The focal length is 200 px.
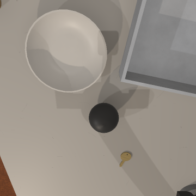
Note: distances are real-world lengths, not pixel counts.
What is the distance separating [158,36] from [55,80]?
0.230 m

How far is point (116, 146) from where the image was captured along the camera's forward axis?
0.509 m

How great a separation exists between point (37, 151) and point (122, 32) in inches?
14.44

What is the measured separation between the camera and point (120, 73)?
1.287ft

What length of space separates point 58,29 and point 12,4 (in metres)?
0.099

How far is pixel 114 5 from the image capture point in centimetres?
37.4

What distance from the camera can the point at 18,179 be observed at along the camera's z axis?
571 millimetres

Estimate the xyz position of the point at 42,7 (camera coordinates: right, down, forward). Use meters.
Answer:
(-0.107, -0.175, 0.380)

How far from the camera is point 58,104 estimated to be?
0.466m

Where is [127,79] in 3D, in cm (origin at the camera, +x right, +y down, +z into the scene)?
(5.5, -3.5, 37.0)

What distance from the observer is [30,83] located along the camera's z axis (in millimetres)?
446

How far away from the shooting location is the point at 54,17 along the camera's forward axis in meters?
0.367

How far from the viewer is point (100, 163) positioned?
534 millimetres
